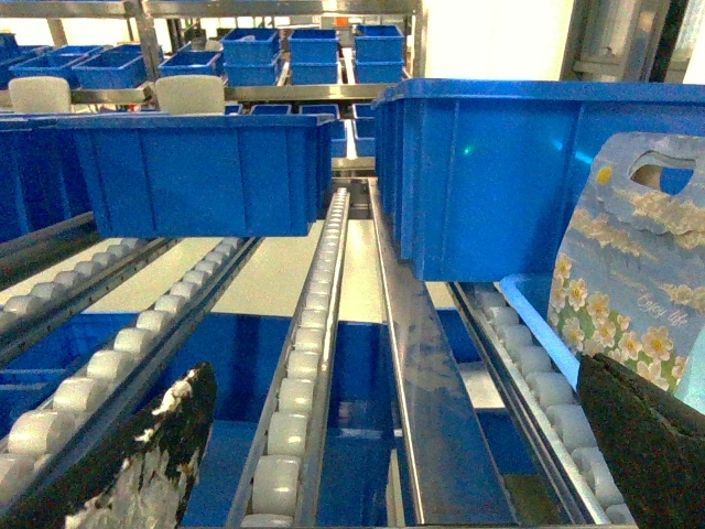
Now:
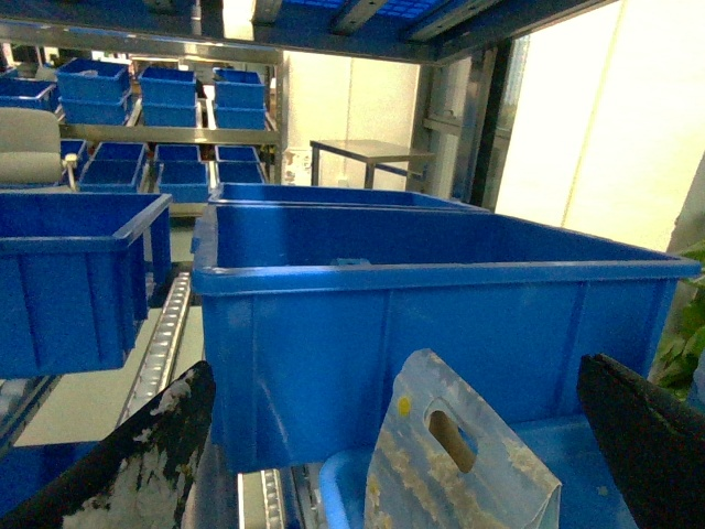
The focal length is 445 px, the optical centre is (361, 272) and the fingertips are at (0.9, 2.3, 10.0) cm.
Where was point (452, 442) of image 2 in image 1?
[659, 187]
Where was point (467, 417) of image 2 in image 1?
[681, 152]
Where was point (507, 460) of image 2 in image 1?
out of view
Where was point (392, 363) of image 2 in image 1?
[575, 182]
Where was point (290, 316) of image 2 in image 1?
[486, 127]
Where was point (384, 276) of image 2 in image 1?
[578, 88]
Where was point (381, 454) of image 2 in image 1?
[574, 232]
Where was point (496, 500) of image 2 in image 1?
out of view
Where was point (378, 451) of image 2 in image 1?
[570, 232]
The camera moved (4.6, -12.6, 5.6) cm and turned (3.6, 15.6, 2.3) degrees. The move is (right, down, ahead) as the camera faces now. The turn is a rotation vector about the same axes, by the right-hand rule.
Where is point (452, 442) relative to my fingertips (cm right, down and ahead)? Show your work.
Same point in image 1: (659, 187)
Lens distortion: small
Corrected for the turn = (659, 187) rotated by (-3.6, -15.6, -2.3) degrees = (503, 216)
Shift in y = 216 - 442 = -226 px
Pixels from centre = 216 - 272 = -56 px
Depth = (focal length · move down - pixels from centre · move ahead) / shift = (445 · (-12.6) - (-56) · 5.6) / (-226) = (-5607 - (-313.6)) / (-226) = -5293.4 / (-226) = 23.4 cm
Right of the camera = (x - centre x) · depth / focal length = (452 - 361) · 23.4 / 445 = 4.8 cm
Down from the camera = (y - centre y) · depth / focal length = (442 - 272) · 23.4 / 445 = 8.9 cm
Offset = (right, down, depth) - fingertips = (4.8, 8.9, 23.4) - (0.9, 2.3, 10.0) = (3.9, 6.6, 13.4) cm
Between the fingers? no
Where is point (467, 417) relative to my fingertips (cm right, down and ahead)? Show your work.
Same point in image 1: (681, 152)
Lens distortion: small
Corrected for the turn = (681, 152) rotated by (-3.6, -15.6, -2.3) degrees = (517, 187)
Shift in y = 187 - 417 = -230 px
Pixels from centre = 187 - 272 = -85 px
Depth = (focal length · move down - pixels from centre · move ahead) / shift = (445 · (-12.6) - (-85) · 5.6) / (-230) = (-5607 - (-476)) / (-230) = -5131 / (-230) = 22.3 cm
Right of the camera = (x - centre x) · depth / focal length = (467 - 361) · 22.3 / 445 = 5.3 cm
Down from the camera = (y - centre y) · depth / focal length = (417 - 272) · 22.3 / 445 = 7.3 cm
Offset = (right, down, depth) - fingertips = (5.3, 7.3, 22.3) - (0.9, 2.3, 10.0) = (4.4, 5.0, 12.3) cm
Between the fingers? no
